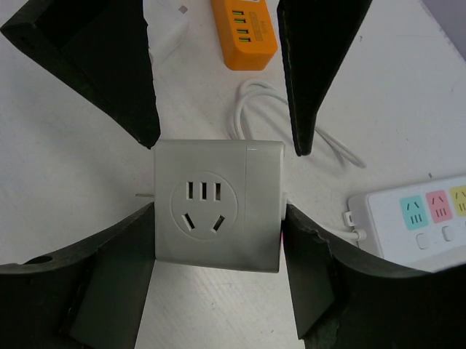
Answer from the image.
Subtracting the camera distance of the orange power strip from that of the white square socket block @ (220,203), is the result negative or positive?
negative
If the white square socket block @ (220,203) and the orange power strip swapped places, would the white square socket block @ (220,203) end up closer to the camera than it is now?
no
